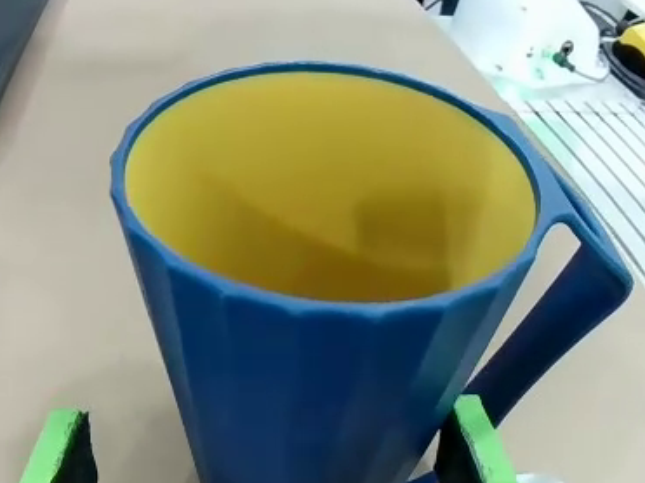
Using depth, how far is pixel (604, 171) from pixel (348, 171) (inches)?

approx. 21.2 inches

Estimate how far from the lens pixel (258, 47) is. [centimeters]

approx. 41.8 centimeters

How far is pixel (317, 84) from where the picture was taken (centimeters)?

approx. 13.3 centimeters

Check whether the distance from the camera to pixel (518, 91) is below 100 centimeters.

yes

